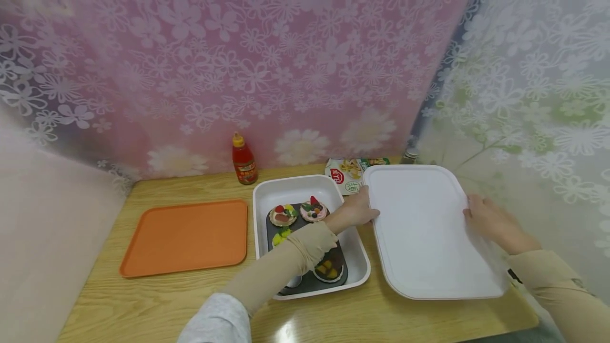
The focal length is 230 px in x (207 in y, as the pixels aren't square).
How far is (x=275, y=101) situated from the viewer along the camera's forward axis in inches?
23.34

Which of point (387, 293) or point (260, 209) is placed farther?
point (260, 209)

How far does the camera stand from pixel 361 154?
2.774ft

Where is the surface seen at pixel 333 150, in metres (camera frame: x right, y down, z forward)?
(0.122, -0.083, 0.810)

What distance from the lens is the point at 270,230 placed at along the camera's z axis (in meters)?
0.615

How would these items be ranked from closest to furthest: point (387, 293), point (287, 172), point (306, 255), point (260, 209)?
point (306, 255) < point (387, 293) < point (260, 209) < point (287, 172)

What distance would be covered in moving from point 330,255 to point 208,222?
1.068 feet

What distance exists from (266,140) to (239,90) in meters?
0.196

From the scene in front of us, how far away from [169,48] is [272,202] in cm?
48.3

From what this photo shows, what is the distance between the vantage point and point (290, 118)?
649 millimetres

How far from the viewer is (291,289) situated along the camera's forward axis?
50.9cm

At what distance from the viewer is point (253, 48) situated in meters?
0.483

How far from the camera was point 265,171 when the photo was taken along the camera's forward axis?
0.812 metres

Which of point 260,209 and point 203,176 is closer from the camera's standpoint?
point 260,209

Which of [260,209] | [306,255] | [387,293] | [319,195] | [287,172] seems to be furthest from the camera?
[287,172]

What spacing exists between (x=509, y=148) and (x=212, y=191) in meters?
0.814

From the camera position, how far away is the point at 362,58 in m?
0.552

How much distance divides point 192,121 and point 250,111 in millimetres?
155

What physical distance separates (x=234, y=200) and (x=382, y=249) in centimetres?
45.4

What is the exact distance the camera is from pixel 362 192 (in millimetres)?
507

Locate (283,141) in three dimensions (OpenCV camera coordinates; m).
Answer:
(-0.049, -0.105, 0.724)

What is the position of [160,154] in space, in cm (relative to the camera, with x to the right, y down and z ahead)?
(-42.0, -5.8, 69.6)

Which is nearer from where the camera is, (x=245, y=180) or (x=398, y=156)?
(x=245, y=180)
